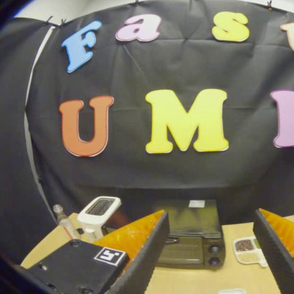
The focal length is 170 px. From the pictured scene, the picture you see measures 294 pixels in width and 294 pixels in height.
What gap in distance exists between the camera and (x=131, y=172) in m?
0.745

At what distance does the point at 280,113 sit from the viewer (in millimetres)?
539

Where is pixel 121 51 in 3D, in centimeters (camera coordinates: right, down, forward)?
(-17.4, -51.0, 71.0)

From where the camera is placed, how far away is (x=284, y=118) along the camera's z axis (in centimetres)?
53.6

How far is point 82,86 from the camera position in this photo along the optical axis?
2.540ft

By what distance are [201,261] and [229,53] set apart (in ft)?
2.964

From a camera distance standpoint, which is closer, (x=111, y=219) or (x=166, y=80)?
(x=111, y=219)

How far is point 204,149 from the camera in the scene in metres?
0.667

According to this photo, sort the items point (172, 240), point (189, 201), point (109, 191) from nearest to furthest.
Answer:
point (172, 240), point (189, 201), point (109, 191)

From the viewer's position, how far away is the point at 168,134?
0.706 m

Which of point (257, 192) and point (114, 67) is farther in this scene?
point (114, 67)

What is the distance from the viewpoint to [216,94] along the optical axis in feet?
2.093

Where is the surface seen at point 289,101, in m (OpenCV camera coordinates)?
(0.583, -0.233, 0.518)

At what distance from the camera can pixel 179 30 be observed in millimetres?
626

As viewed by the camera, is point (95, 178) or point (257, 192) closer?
point (257, 192)

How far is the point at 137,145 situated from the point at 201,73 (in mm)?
441

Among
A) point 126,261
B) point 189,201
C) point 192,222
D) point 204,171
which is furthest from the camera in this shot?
point 204,171

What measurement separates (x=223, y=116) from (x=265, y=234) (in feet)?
2.083

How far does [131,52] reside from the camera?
2.292 ft

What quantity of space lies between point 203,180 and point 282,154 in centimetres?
37.2

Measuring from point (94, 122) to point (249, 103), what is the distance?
69.3 cm

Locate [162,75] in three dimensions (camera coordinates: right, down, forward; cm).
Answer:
(4.5, -34.7, 68.3)

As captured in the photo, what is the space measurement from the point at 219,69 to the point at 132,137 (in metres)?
0.497
